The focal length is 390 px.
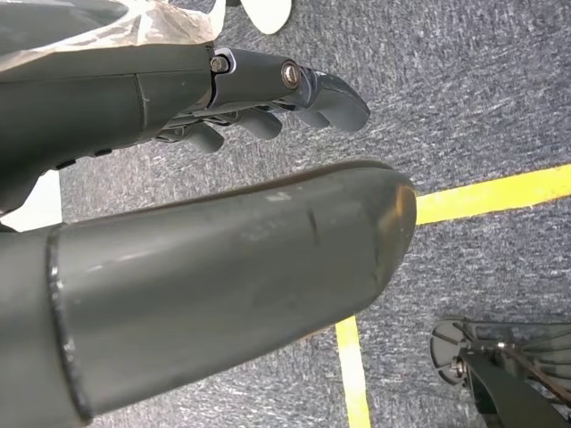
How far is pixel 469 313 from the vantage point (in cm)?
56.6

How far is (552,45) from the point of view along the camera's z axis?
524mm

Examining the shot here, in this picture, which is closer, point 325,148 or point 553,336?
point 553,336

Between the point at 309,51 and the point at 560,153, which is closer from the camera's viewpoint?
the point at 560,153

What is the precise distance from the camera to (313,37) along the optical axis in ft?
2.440

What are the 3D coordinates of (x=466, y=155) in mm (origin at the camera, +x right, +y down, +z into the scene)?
(264, -86, 581)

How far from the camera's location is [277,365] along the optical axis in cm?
76.7

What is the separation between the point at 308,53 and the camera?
2.463ft

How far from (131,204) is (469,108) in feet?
2.897

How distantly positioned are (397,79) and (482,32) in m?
0.132

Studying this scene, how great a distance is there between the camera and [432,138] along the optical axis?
2.002 feet

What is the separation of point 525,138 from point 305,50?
0.420 meters

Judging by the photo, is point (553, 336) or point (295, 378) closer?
point (553, 336)

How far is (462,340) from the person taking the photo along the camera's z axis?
551 mm

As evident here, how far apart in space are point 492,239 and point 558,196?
3.69 inches

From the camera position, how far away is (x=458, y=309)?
57.6cm

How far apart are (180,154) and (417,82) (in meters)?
0.587

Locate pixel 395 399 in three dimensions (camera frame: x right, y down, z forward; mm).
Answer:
(175, 296, 627)

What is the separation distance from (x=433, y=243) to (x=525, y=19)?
1.098ft

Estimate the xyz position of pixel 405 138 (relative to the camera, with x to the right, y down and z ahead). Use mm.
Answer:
(193, -122, 636)

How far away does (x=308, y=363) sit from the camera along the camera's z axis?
2.379ft
